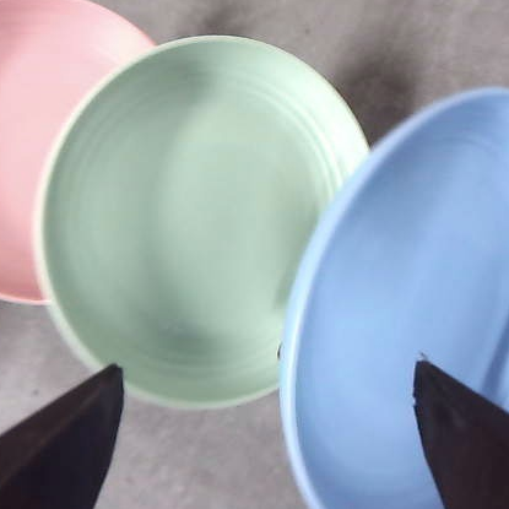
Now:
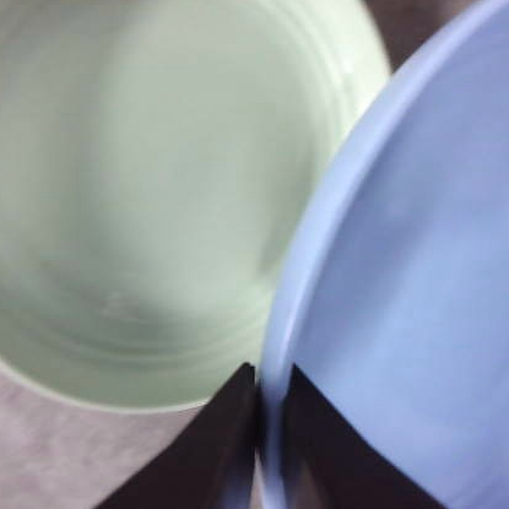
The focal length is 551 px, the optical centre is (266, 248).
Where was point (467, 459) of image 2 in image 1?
hidden
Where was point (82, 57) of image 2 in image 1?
[153, 145]
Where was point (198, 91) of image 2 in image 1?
[231, 168]
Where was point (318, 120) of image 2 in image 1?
[319, 188]
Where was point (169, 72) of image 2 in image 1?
[211, 156]
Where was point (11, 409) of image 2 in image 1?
hidden
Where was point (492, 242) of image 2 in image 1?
[437, 261]
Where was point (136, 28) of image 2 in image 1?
[189, 126]
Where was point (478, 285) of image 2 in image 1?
[431, 293]
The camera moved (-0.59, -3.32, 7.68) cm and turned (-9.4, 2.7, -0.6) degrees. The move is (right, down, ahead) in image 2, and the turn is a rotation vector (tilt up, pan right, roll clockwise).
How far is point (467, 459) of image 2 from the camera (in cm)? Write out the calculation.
In image 1: hidden, so can't triangulate
Depth ~ 20.6 cm
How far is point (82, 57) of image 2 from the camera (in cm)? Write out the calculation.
In image 1: (153, 145)
Lens distortion: small
Corrected for the turn = (153, 145) rotated by (9.4, -2.7, 0.6) degrees = (121, 44)
Parallax in x = 121 - 82 = 39 px
Pixels from centre = 121 - 266 = -145 px
Depth = (focal length * move right - pixels from centre * move ahead) / parallax = (551 * (-0.59) - (-145) * 7.68) / 39 = (-325.09 - (-1113.6)) / 39 = 788.51 / 39 = 20.2 cm
